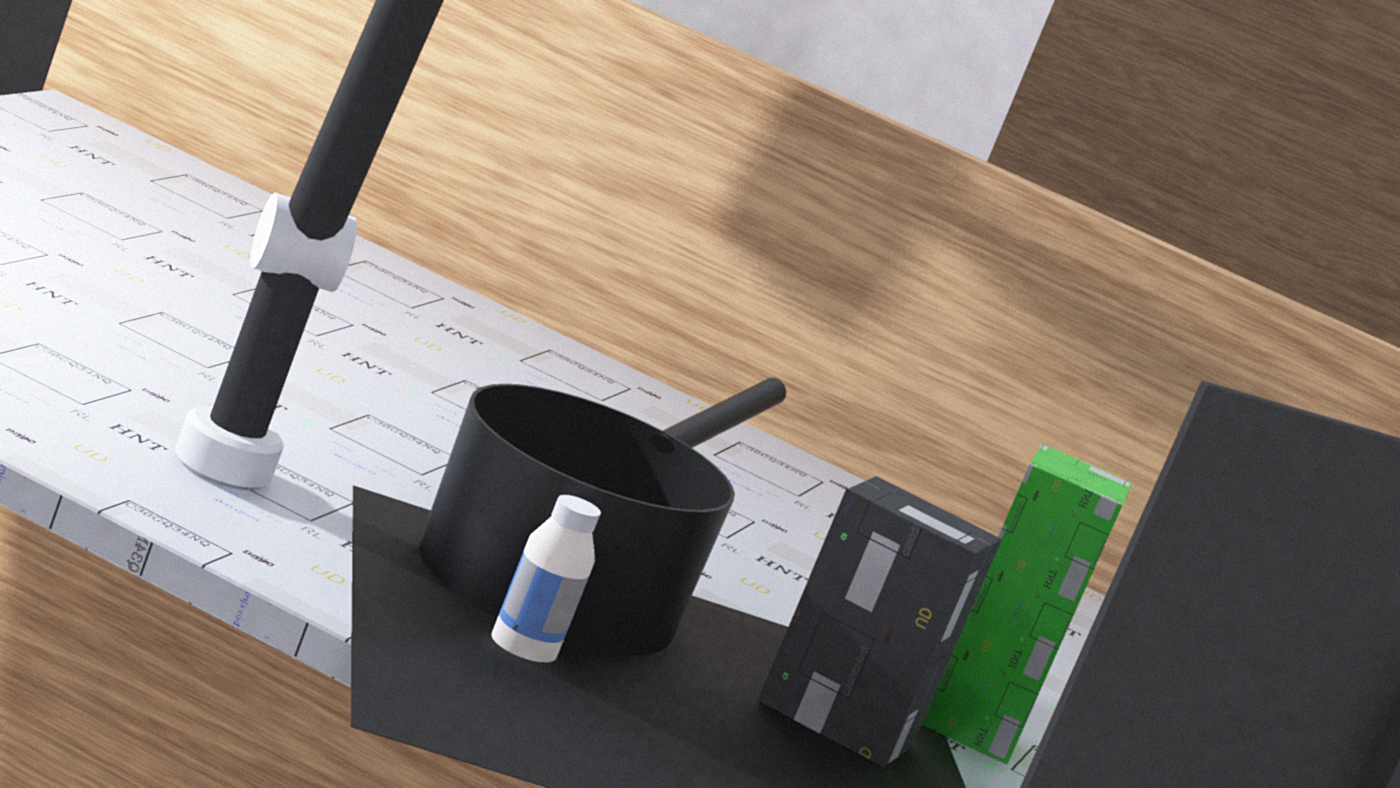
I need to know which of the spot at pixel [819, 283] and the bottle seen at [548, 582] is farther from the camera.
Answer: spot at pixel [819, 283]
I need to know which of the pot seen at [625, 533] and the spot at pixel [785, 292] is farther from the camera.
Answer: spot at pixel [785, 292]
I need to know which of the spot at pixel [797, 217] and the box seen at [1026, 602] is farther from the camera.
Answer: spot at pixel [797, 217]
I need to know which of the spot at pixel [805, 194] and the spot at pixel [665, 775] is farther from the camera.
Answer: spot at pixel [805, 194]
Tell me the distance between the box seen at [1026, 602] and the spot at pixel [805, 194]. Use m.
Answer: 0.66
